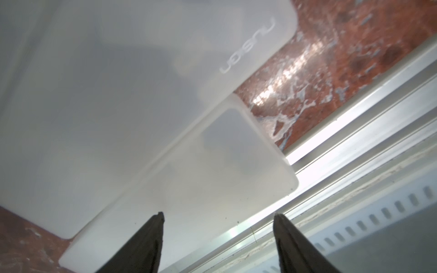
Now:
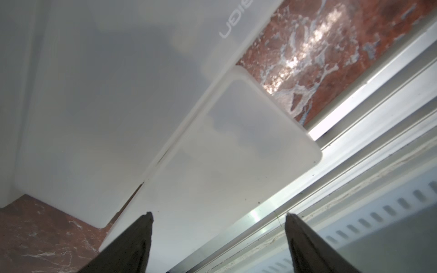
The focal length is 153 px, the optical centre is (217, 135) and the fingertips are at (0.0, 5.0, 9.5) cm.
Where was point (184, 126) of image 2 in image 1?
[174, 144]
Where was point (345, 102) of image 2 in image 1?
[319, 133]
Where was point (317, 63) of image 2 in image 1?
[298, 97]
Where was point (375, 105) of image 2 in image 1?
[342, 139]
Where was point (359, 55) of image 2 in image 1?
[333, 96]
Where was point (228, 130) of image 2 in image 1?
[218, 152]
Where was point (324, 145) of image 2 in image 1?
[299, 169]
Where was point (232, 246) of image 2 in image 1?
[206, 261]
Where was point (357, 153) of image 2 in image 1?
[326, 179]
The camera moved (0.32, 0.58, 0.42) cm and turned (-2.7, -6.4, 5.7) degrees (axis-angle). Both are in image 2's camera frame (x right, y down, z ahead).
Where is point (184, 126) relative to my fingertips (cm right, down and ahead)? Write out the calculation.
Same point in image 1: (174, 144)
Lens distortion: small, but non-square pixels can throw off triangulation
Depth by eye ≈ 7.9 cm
Right of the camera = (x - centre x) × depth / focal length = (184 - 217) × 7.9 / 153 = -1.7 cm
Down from the camera = (y - centre y) × depth / focal length = (126 - 135) × 7.9 / 153 = -0.5 cm
From the fingertips = (right, down, depth) - fingertips = (-1.7, -0.5, 7.9) - (0.0, 5.0, 9.5) = (-1.7, -5.5, -1.6) cm
If I closed now, would that point be between the fingertips? no
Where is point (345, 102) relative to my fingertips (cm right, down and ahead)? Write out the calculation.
Same point in image 1: (319, 133)
Lens distortion: small
Corrected for the turn = (319, 133) rotated by (2.7, 6.4, -5.7) degrees = (345, 113)
Disparity in y = 113 - 102 = 11 px
Pixels from centre = 113 - 135 = -22 px
Depth = (focal length × move down - pixels from centre × move ahead) / disparity = (153 × 0.58 - (-22) × 0.42) / 11 = (88.74 - (-9.24)) / 11 = 97.98 / 11 = 8.9 cm
Right of the camera = (x - centre x) × depth / focal length = (345 - 217) × 8.9 / 153 = 7.4 cm
Down from the camera = (y - centre y) × depth / focal length = (102 - 135) × 8.9 / 153 = -1.9 cm
From the fingertips = (right, down, depth) - fingertips = (7.4, -1.9, 8.9) - (0.0, 5.0, 9.5) = (7.4, -6.9, -0.6) cm
If I closed now, would that point be between the fingertips? no
